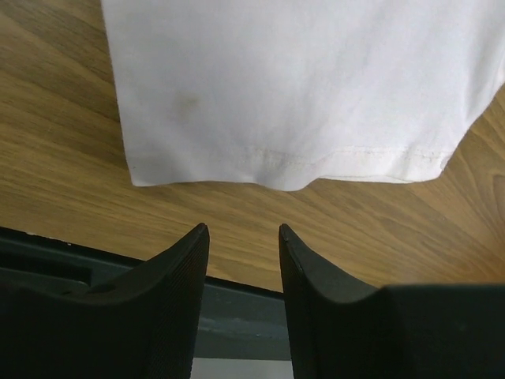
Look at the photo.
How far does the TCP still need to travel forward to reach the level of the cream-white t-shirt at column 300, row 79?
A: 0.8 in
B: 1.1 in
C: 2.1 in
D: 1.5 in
D
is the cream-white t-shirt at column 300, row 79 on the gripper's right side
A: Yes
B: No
A
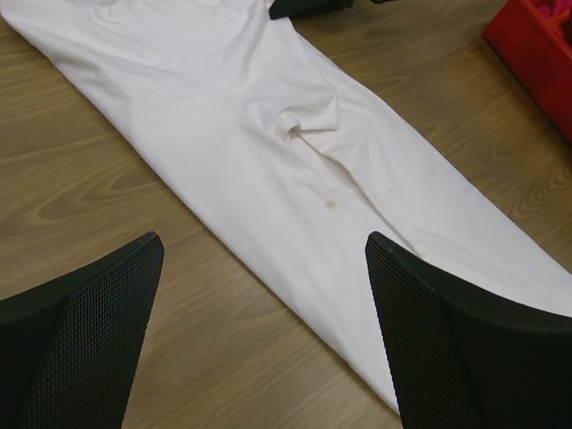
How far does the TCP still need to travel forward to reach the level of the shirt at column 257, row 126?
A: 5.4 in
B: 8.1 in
B
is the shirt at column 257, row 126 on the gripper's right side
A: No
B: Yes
A
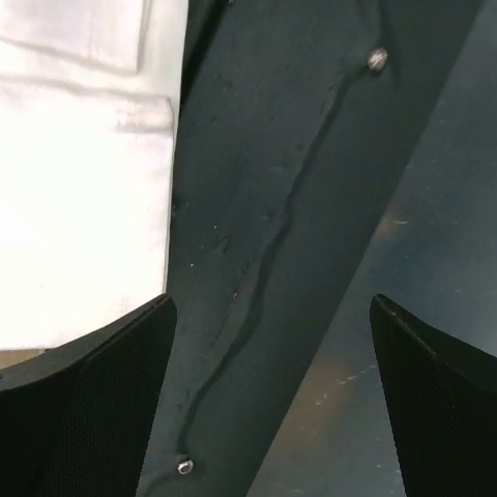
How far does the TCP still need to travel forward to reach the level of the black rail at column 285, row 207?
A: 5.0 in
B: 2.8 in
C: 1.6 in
B
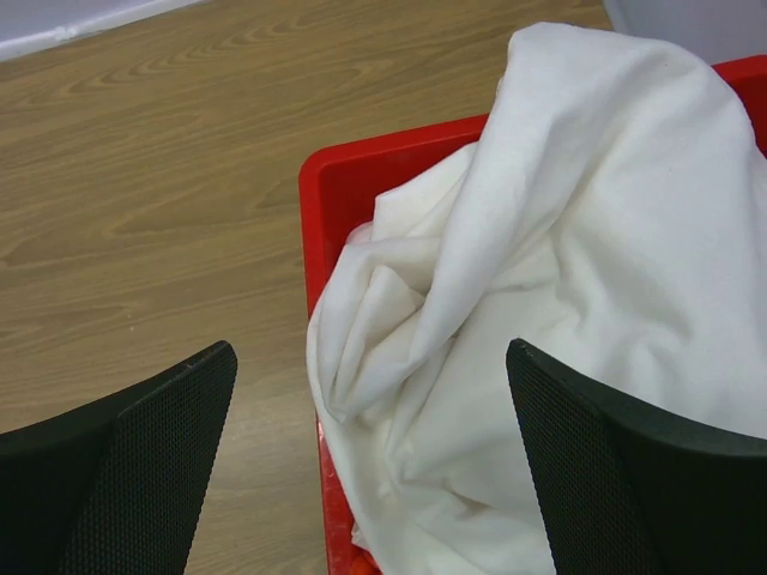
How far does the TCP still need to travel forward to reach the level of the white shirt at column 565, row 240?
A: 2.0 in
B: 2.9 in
B
